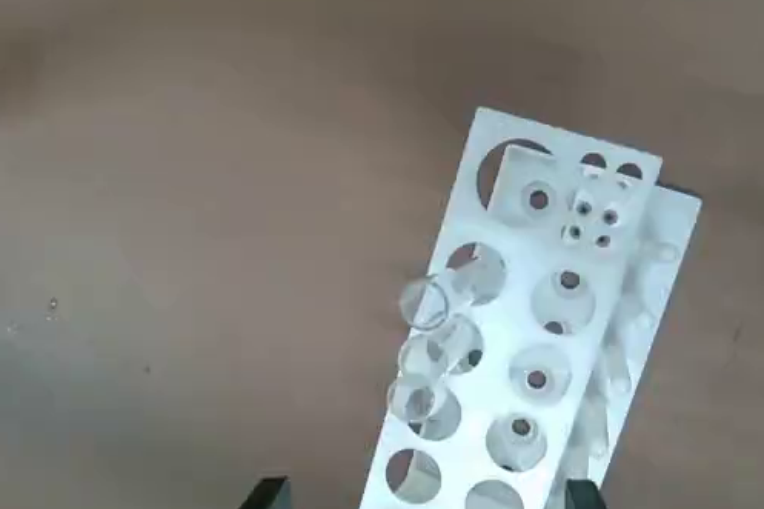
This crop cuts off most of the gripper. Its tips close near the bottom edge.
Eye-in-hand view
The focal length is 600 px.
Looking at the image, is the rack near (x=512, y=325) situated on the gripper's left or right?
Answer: right
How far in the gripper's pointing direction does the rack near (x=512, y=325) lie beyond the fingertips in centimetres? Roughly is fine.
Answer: 7 centimeters
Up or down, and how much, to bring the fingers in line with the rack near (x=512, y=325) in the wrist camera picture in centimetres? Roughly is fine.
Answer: up: 3 centimeters
